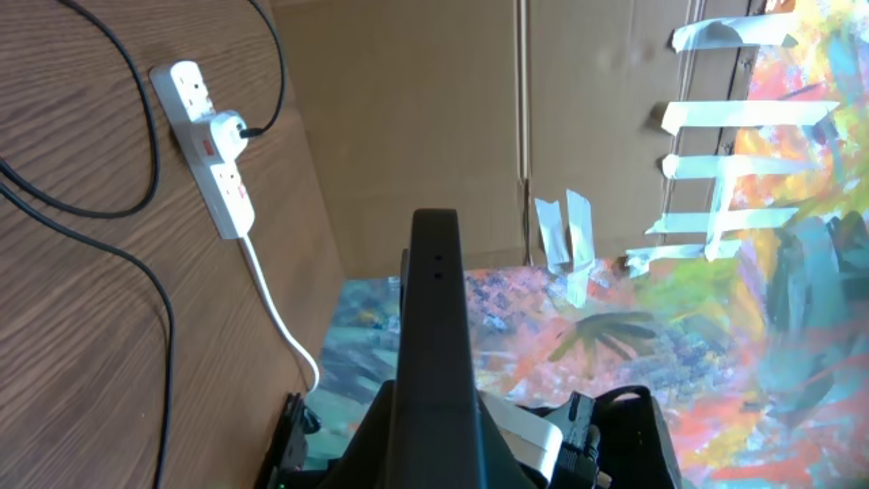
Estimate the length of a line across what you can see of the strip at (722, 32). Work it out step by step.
Physical size ~ 20.5 cm
Endpoints: (672, 35), (791, 30)
Size in the image = sqrt((791 - 672)**2 + (35 - 30)**2) = 119 px
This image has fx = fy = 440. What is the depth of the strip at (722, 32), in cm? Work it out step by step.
Depth = focal length * physical size / size in the image = 440 * 20.5 / 119 = 75.8 cm
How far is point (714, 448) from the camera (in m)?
1.424
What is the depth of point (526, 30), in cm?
80.2
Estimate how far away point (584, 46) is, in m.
0.814
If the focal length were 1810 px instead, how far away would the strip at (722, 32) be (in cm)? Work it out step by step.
Depth = focal length * physical size / size in the image = 1810 * 20.5 / 119 = 311.8 cm
